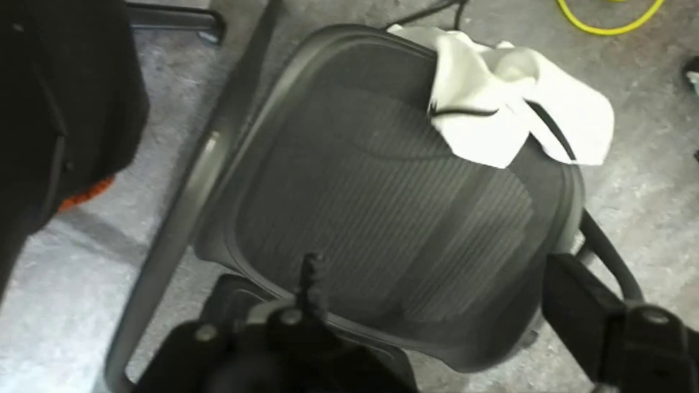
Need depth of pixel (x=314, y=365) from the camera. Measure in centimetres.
approx. 9.4 cm
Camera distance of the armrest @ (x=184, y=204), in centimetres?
approx. 52.4 cm
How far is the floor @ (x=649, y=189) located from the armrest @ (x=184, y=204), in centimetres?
approx. 117.9 cm
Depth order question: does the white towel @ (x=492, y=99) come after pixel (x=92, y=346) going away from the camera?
no
